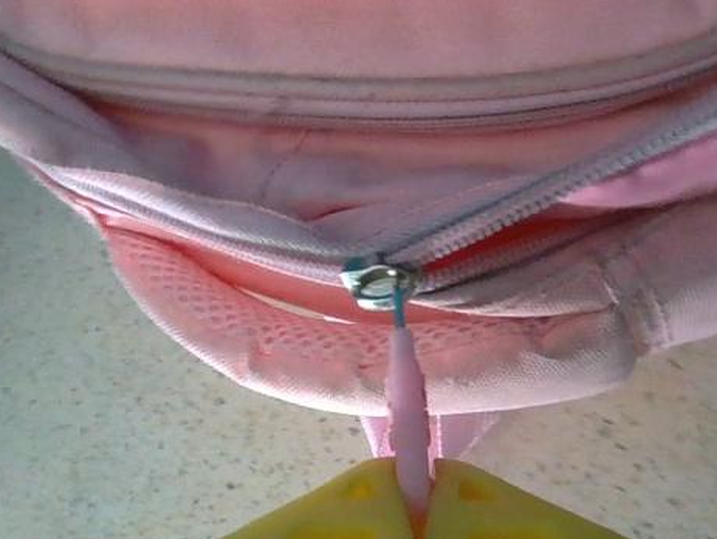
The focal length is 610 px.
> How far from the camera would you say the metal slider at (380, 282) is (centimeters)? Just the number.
10.8
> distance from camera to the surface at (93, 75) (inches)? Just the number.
5.7
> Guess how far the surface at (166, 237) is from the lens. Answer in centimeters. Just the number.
14.4
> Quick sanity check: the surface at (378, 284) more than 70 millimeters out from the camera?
Yes
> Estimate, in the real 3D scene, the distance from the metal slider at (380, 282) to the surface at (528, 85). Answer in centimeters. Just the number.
5.2
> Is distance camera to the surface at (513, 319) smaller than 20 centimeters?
Yes
